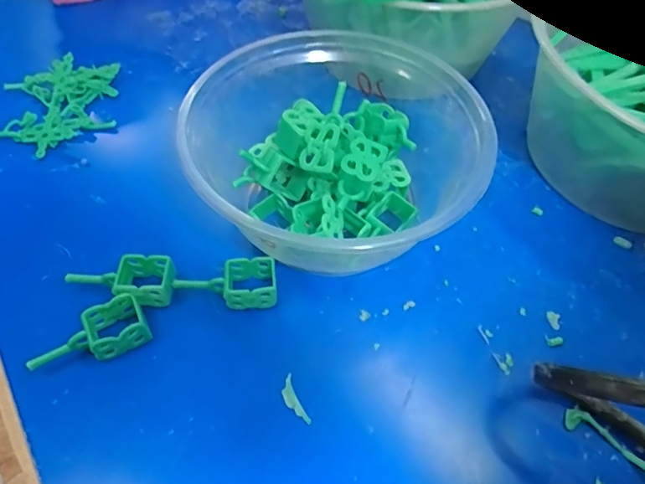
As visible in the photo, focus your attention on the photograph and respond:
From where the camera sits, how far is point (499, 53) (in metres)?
0.341

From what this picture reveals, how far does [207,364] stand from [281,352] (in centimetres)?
3.2

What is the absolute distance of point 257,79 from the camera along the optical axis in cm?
24.2

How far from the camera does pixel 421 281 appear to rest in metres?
0.230

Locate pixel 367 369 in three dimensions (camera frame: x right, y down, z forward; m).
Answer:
(0.020, 0.056, 0.205)

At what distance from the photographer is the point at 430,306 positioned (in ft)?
0.733

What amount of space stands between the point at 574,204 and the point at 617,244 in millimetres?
31

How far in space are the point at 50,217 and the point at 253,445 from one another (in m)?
0.157

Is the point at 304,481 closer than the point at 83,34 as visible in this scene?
Yes

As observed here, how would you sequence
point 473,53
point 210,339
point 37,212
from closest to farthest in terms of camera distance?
point 210,339, point 37,212, point 473,53

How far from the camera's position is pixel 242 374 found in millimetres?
201

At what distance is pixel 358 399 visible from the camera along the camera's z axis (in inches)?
7.76

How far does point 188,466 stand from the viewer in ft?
0.591

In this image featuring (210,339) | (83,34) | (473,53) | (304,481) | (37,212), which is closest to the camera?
(304,481)

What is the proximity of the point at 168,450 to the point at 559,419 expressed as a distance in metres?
0.158

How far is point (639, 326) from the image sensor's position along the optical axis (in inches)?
8.73

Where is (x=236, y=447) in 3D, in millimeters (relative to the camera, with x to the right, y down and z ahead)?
(-34, 81, 185)

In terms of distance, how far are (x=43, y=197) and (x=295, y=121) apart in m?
0.142

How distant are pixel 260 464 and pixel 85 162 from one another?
7.48 inches

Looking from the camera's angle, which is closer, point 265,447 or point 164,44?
point 265,447

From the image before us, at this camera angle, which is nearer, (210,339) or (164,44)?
(210,339)

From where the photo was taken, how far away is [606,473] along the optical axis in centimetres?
18.3

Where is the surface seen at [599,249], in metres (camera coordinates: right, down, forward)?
(0.144, 0.004, 0.244)
